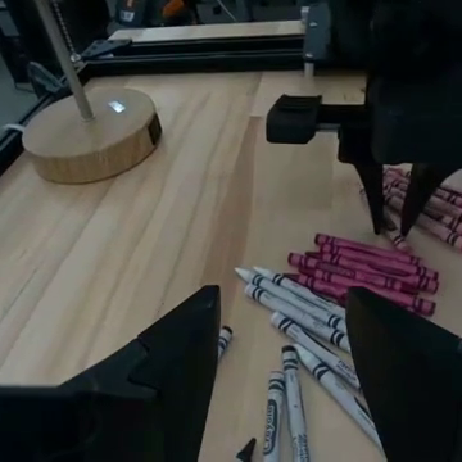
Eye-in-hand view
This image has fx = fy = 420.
In the wrist camera image, what side-to-side and up-down translation aligns the tool tip with the silvery-grey crayon at (288, 352)? 1.3 cm right, 9.7 cm down
Along the approach vector, what's the offset from the TCP to the silvery-grey crayon at (288, 352)? about 11.5 cm
